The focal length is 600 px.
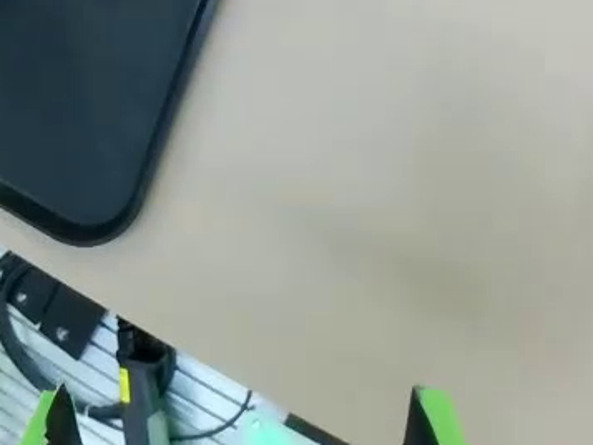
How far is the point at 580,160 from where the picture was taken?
0.338 meters

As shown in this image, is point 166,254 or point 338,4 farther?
point 166,254

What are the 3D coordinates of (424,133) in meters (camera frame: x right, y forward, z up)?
(0.078, 0.356, 0.054)

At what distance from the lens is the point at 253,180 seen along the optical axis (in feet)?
1.270

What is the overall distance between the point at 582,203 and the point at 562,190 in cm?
1.6

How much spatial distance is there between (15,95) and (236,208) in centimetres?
19.1

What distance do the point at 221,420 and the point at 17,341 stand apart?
0.875 feet

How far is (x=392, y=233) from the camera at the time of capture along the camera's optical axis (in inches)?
14.77

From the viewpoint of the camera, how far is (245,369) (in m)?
0.423

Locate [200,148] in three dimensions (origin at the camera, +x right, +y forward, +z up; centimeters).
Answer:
(-6.2, 38.9, 4.9)

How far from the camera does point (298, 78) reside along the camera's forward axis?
0.364 m

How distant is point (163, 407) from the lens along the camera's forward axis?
620 mm

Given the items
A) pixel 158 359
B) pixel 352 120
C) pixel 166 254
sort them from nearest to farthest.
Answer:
pixel 352 120
pixel 166 254
pixel 158 359

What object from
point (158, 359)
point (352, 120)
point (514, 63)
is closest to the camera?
point (514, 63)

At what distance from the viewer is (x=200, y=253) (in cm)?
40.8

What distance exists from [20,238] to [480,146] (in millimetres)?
345

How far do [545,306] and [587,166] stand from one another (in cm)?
9.2

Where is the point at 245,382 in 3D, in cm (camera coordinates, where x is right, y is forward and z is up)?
(-3.6, 42.6, -11.7)

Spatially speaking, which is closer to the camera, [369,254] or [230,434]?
[369,254]

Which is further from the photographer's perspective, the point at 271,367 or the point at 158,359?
the point at 158,359

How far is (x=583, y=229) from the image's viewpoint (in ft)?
1.138

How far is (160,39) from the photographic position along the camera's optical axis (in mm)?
374

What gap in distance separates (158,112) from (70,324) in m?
0.327
